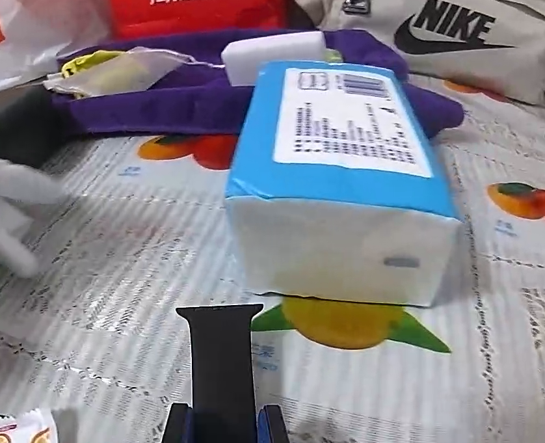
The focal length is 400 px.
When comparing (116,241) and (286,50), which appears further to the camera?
(286,50)

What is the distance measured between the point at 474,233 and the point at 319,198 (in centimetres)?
12.2

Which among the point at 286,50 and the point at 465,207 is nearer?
the point at 465,207

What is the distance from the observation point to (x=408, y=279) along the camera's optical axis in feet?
0.53

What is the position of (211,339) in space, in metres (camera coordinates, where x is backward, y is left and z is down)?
(-0.137, 0.021, 0.042)

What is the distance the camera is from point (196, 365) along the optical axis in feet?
0.42

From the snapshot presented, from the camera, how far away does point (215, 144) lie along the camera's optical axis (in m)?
0.28

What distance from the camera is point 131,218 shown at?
0.22m

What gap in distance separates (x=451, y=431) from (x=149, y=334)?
0.13 m

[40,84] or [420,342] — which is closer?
[420,342]

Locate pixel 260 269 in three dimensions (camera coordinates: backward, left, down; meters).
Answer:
(-0.164, 0.005, 0.020)

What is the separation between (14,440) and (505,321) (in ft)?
0.72

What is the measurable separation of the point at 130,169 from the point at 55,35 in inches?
13.58

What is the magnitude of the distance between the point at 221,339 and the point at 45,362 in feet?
0.28

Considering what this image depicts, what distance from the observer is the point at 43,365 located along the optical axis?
146mm

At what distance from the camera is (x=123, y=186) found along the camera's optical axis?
250 millimetres

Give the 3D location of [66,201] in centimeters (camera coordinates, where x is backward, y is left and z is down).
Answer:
(-24.2, 13.5, -1.9)

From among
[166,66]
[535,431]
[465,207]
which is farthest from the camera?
[166,66]

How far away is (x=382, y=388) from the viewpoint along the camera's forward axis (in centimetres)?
13.9

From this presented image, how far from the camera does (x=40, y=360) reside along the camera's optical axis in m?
0.15

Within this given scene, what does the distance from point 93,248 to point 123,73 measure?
20.2 cm

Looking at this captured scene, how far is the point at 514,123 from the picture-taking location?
0.35m

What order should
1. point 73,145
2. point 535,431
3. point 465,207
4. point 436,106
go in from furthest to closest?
point 73,145
point 436,106
point 465,207
point 535,431
